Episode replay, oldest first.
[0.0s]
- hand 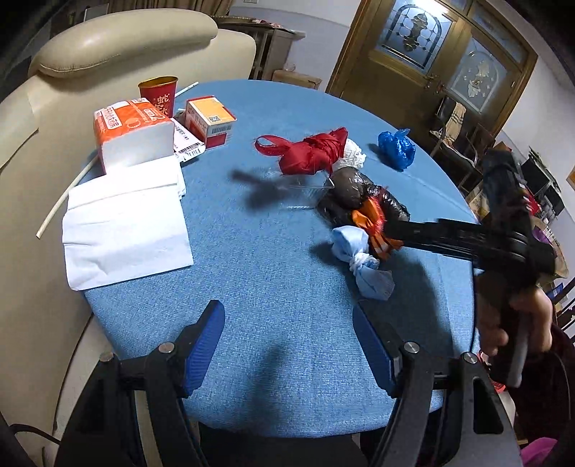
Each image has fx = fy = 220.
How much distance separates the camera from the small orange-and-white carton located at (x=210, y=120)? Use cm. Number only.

24.4

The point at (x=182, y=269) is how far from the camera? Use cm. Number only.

17.6

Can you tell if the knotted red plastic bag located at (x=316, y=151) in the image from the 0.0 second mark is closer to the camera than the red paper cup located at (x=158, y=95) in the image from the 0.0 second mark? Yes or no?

Yes

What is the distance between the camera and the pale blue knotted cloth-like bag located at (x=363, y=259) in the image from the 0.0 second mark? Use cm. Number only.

20.0

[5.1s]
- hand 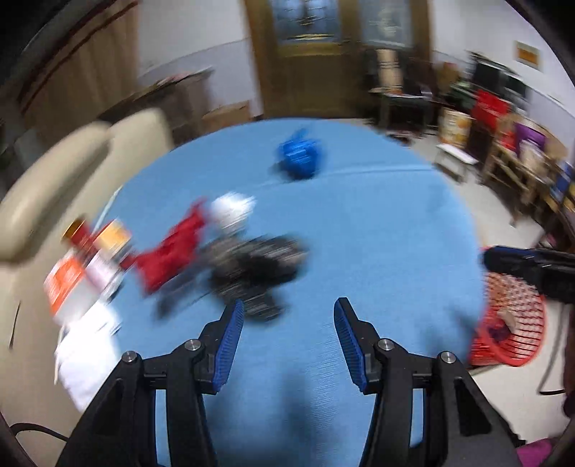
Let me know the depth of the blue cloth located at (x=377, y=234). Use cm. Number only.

28.7

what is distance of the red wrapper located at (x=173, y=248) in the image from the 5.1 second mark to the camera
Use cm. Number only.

21.6

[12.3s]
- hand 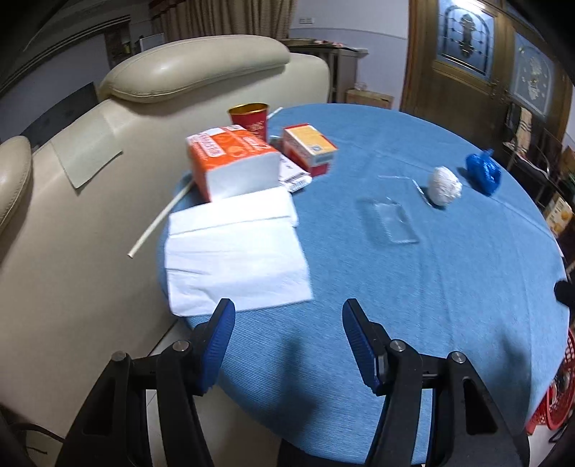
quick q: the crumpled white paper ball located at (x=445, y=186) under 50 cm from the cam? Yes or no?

Yes

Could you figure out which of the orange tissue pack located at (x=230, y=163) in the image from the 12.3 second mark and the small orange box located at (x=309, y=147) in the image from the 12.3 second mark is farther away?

small orange box

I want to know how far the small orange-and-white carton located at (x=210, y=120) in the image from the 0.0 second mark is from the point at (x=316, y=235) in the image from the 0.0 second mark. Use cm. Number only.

20.2

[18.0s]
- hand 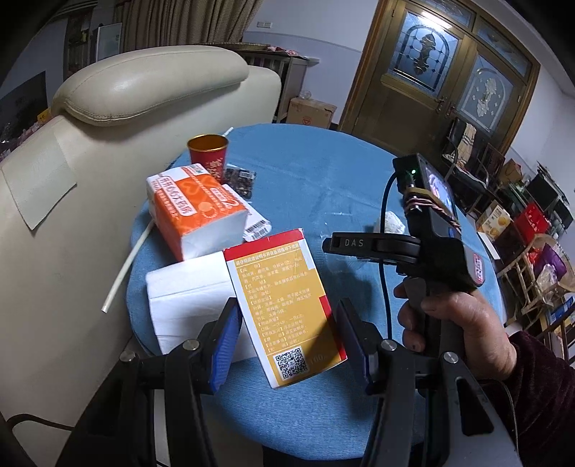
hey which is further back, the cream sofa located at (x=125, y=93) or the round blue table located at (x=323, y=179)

round blue table

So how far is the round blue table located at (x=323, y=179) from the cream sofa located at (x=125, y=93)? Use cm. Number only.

41.7

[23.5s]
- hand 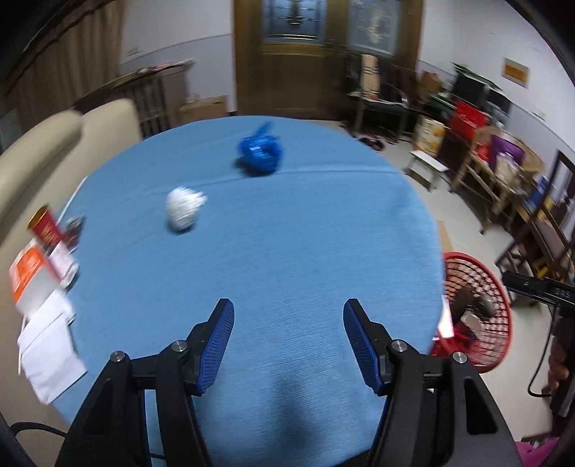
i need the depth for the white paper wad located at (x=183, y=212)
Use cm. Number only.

26.9

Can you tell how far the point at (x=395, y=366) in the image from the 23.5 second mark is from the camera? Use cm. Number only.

6.5

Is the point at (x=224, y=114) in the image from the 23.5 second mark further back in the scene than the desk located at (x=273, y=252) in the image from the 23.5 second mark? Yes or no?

Yes

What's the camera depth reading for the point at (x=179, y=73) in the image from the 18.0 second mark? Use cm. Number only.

27.2

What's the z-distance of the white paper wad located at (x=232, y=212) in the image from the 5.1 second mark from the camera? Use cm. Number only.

29.2

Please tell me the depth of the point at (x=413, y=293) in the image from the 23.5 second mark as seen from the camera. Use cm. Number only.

23.4

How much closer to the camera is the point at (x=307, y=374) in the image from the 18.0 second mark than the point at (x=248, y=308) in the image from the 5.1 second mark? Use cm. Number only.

12.0

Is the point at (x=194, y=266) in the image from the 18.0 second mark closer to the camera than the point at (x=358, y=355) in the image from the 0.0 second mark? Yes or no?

No

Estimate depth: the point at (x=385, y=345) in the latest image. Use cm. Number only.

7.5

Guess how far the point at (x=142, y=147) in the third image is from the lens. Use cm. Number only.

29.8

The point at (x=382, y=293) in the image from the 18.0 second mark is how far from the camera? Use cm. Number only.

29.4

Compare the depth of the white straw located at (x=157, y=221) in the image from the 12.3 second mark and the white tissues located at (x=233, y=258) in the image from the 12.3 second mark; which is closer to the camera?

white tissues

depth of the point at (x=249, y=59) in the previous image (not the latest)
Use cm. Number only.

144.0

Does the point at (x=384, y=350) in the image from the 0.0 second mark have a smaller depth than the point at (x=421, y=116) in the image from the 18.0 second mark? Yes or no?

Yes

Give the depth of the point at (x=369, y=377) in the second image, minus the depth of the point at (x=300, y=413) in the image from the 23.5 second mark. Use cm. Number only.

-9.1

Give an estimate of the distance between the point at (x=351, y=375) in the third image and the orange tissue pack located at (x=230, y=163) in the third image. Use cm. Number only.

22.0

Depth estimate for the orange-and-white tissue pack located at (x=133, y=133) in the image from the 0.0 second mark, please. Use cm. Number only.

16.1

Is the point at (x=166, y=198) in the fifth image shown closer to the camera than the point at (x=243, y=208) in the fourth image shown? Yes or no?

No

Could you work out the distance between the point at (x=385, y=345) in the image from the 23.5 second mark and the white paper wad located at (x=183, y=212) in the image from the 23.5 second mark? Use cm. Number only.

27.5

